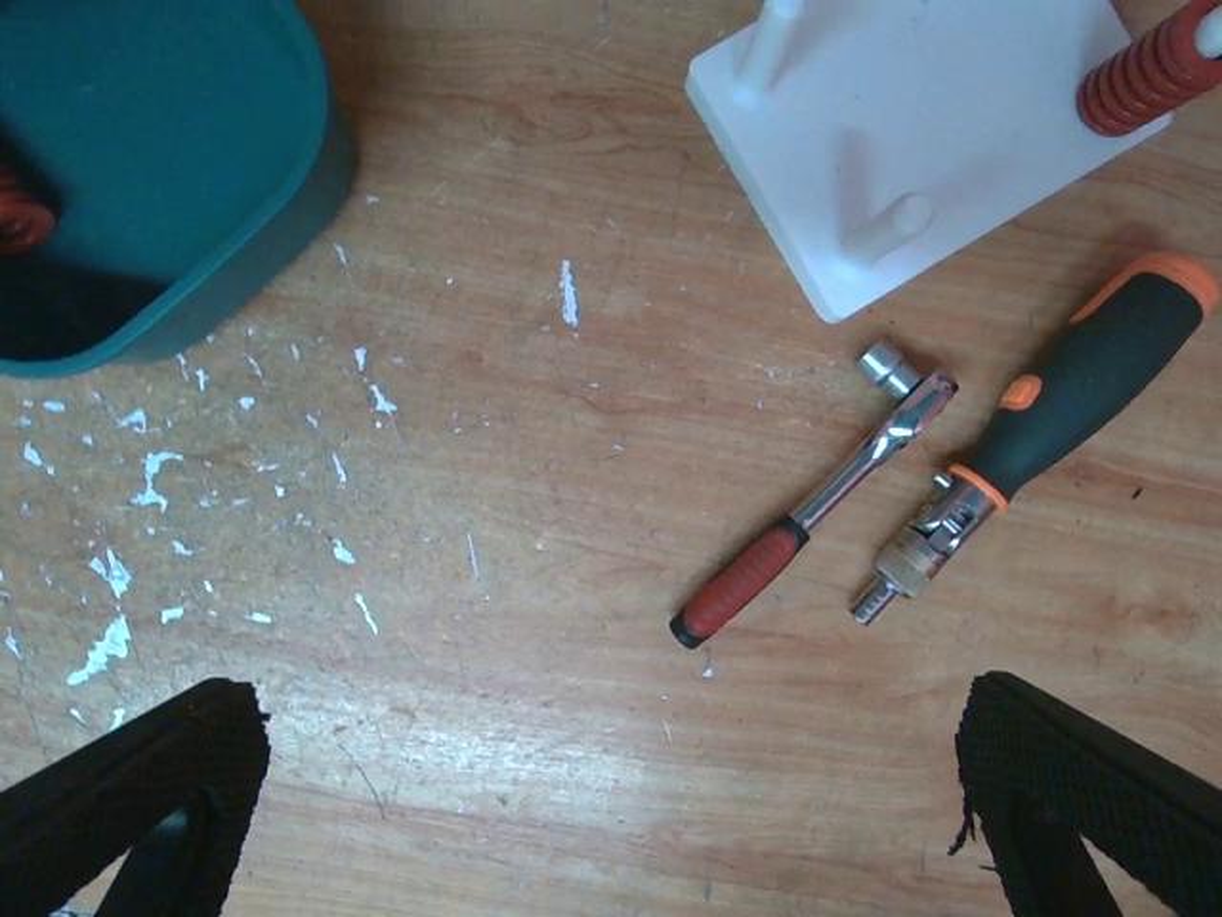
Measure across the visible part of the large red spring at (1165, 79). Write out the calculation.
Physical span ≈ 2.8 cm
Edges: (1138, 40), (1183, 104)
Span in pixels = √((1183 - 1138)² + (104 - 40)²) = 78 px
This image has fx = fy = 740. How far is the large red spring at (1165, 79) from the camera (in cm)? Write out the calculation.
Distance = focal length · physical span / span in pixels = 740 · 2.8 / 78 = 26.6 cm
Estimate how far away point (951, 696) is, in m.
0.316
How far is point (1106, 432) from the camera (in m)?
0.314
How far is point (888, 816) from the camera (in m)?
0.316
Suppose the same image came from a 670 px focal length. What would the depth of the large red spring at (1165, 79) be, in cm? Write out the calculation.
Distance = focal length · physical span / span in pixels = 670 · 2.8 / 78 = 24.1 cm
